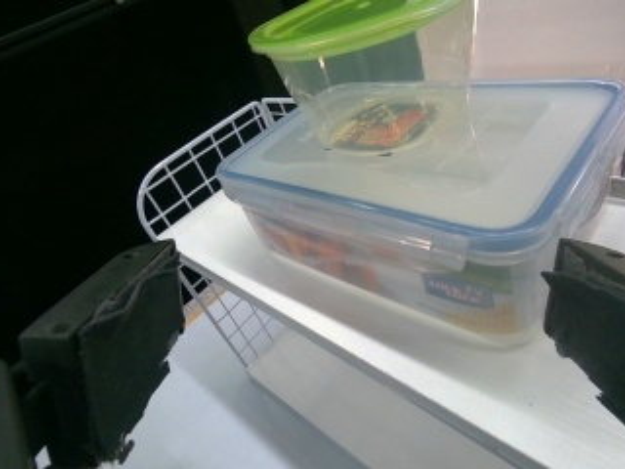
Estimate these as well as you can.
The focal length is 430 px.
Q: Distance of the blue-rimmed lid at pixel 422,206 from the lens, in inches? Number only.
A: 6
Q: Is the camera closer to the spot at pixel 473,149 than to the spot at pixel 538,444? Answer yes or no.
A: No
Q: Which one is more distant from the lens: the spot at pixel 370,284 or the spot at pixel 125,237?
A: spot at pixel 125,237
